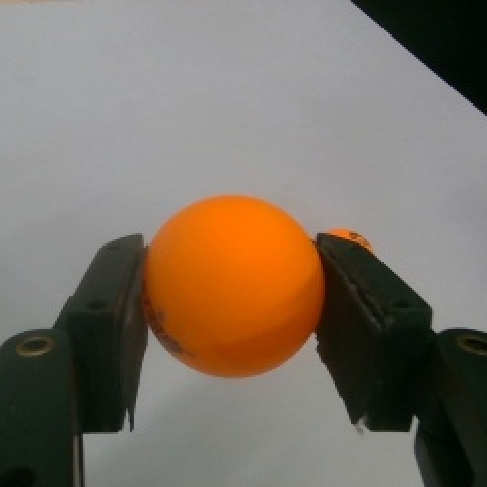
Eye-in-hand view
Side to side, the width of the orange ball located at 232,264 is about 3 cm.
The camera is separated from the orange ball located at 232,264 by 7 cm.
